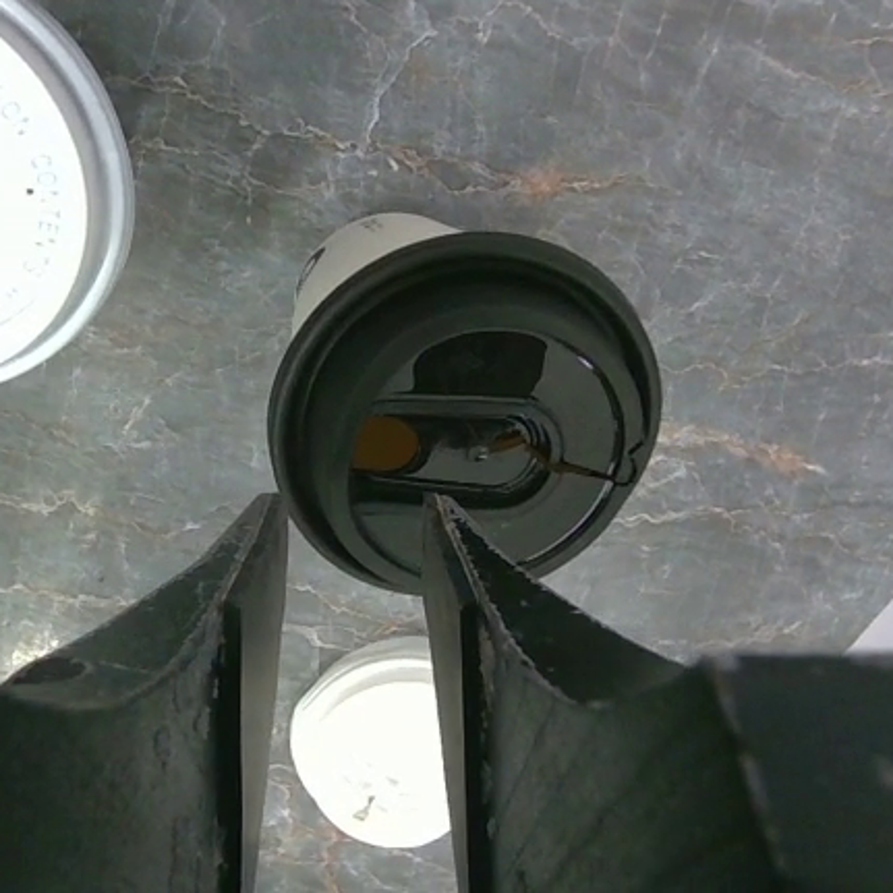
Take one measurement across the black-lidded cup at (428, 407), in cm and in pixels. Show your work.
Actual span ≈ 8.3 cm
Edge pixels: (276, 379), (651, 448)
Span in pixels = √((651 − 276)² + (448 − 379)²) = 381 px
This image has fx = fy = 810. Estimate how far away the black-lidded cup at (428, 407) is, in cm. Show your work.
Depth = focal length × actual span ÷ span in pixels = 810 × 8.3 ÷ 381 = 17.6 cm
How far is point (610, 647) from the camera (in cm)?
8.1
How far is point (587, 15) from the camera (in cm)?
26.0
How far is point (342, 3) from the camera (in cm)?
24.7
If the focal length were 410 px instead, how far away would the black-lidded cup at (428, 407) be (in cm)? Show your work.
Depth = focal length × actual span ÷ span in pixels = 410 × 8.3 ÷ 381 = 8.9 cm
